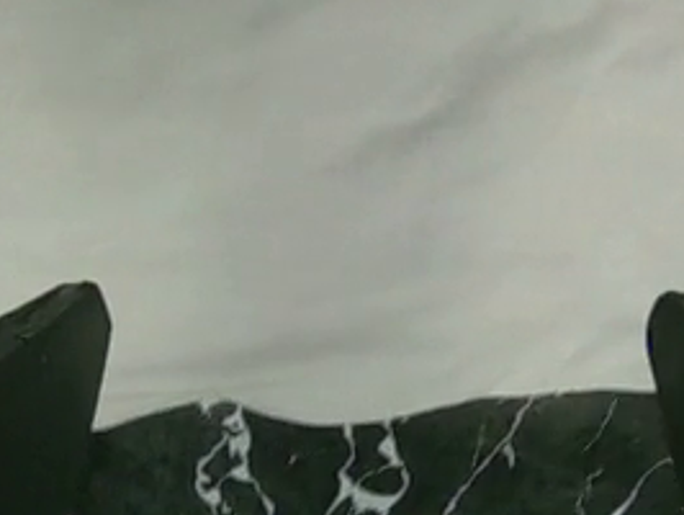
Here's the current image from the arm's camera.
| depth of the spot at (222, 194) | 29.9 cm. |
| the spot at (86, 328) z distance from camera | 14.1 cm. |
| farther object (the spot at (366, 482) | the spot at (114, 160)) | The spot at (366, 482). |
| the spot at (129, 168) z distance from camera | 28.9 cm. |
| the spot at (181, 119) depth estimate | 28.7 cm. |
